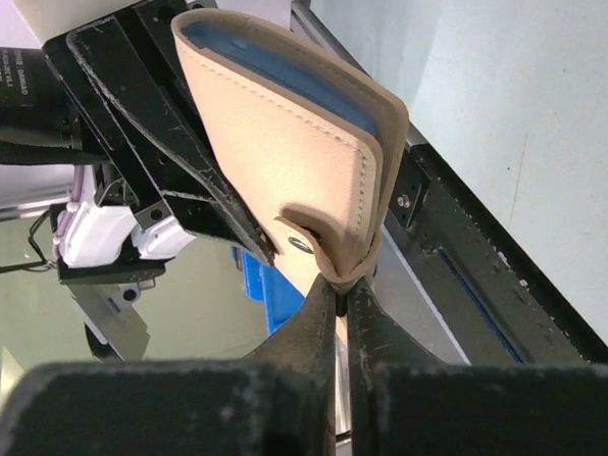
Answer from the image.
<question>The spot at pixel (193, 150) — depth? I need it in cm. Just the number.</question>
<answer>18.3</answer>
<question>Can you tell me whether the spot at pixel (567, 151) or the spot at pixel (503, 128) is closer to the camera?</question>
<answer>spot at pixel (567, 151)</answer>
<question>What's the camera depth reading for the spot at pixel (262, 399)? I need it in cm. Just the number.</question>
<answer>3.3</answer>
